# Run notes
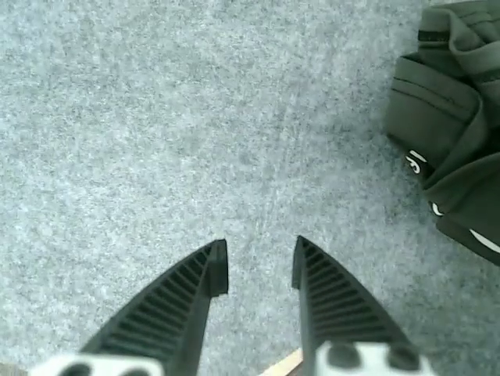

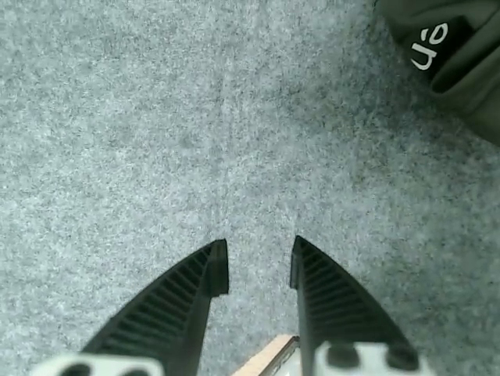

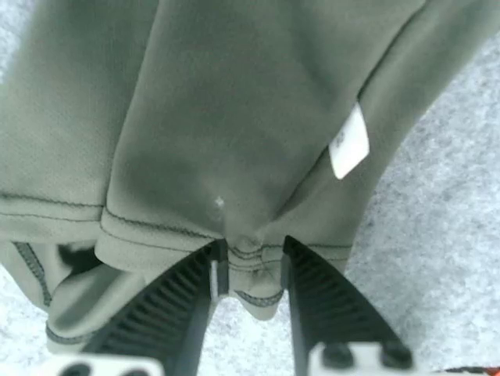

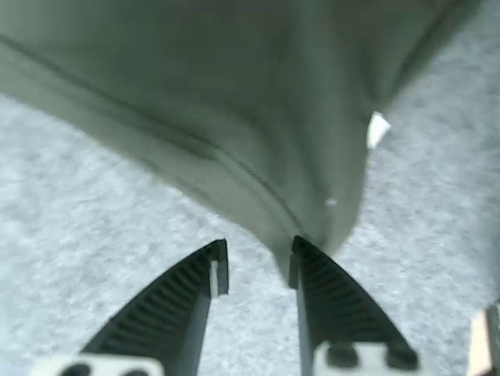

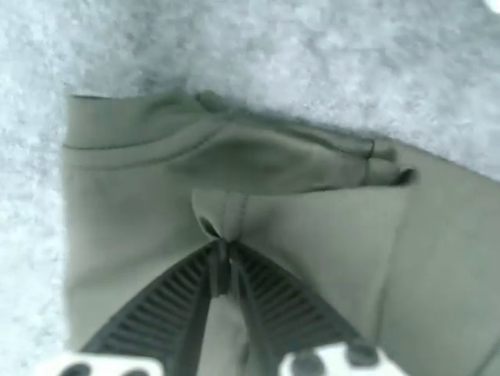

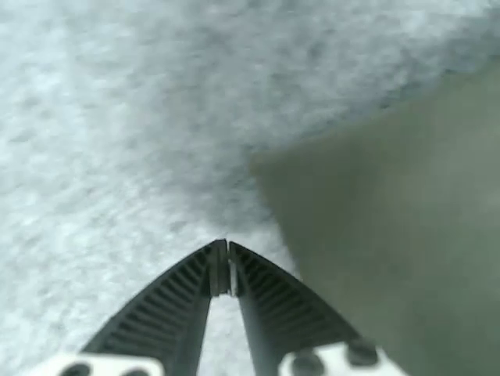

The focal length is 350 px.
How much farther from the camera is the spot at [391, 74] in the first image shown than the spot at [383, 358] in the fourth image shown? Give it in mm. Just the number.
108

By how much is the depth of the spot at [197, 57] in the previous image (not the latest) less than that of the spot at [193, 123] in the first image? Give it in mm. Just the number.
63

